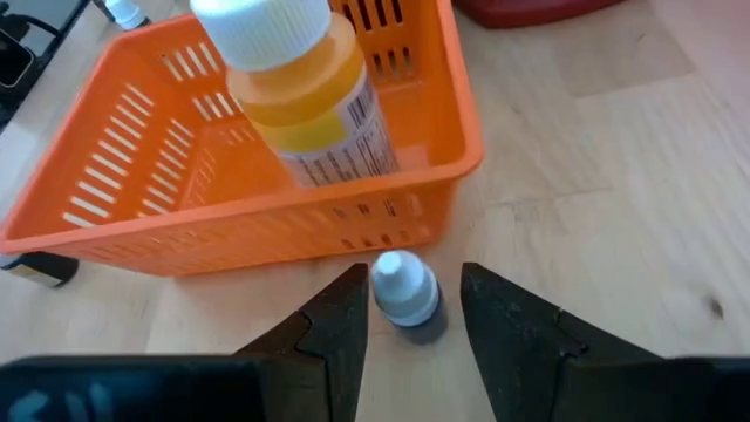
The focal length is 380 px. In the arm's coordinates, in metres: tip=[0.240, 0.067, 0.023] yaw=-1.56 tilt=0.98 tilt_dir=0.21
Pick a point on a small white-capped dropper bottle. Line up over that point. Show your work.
Small white-capped dropper bottle: pixel (403, 291)
Where the gripper would land: (412, 276)
Gap right in the image ~ 0.000 m
Gap up in the image ~ -0.009 m
Image right, in the arm's axes = (cos(yaw), sin(yaw)) = (cos(-1.56), sin(-1.56)) = (0.011, -1.000)
Image up, in the arm's axes = (-sin(yaw), cos(yaw)) = (1.000, 0.011)
Move = gap right * image right + gap up * image up = 0.000 * (0.011, -1.000) + (-0.009) * (1.000, 0.011) = (-0.009, 0.000) m
New position = tip + move = (0.240, 0.067) + (-0.009, 0.000) = (0.231, 0.067) m
Length of the move = sqrt((-0.009)**2 + 0.000**2) = 0.009 m
Lined up already (within 0.02 m)? 0.009 < 0.02, so yes
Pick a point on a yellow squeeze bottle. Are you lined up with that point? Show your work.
Yellow squeeze bottle: pixel (302, 87)
Where the gripper would land: (412, 276)
Gap right in the image ~ -0.013 m
Gap up in the image ~ 0.025 m
Image right, in the arm's axes = (cos(yaw), sin(yaw)) = (cos(-1.56), sin(-1.56)) = (0.011, -1.000)
Image up, in the arm's axes = (-sin(yaw), cos(yaw)) = (1.000, 0.011)
Move = gap right * image right + gap up * image up = -0.013 * (0.011, -1.000) + 0.025 * (1.000, 0.011) = (0.025, 0.013) m
New position = tip + move = (0.240, 0.067) + (0.025, 0.013) = (0.265, 0.080) m
Length of the move = sqrt(0.025**2 + 0.013**2) = 0.028 m
Lined up (within 0.02 m)? 0.028 >= 0.02, so no
